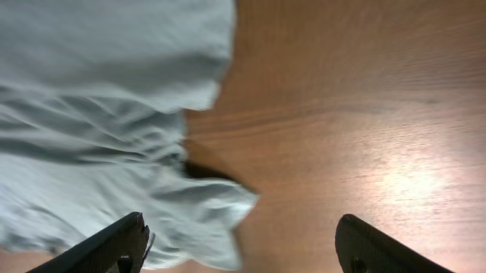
(1) Tell me the sideways offset of the cloth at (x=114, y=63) relative to the end effector.
Solution: left 14.1cm
(2) In the gripper's frame, where vertically is the cloth compared with the gripper's line of pointing?
Solution: up 3.2cm
(3) camera to the cloth distance pls
Solution: 26.9cm
